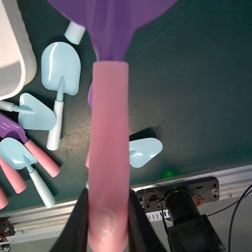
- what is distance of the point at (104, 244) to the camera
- approx. 66 mm
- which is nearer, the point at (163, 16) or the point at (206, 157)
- the point at (163, 16)
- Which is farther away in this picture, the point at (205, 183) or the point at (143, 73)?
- the point at (205, 183)
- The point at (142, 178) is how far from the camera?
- approx. 376 mm
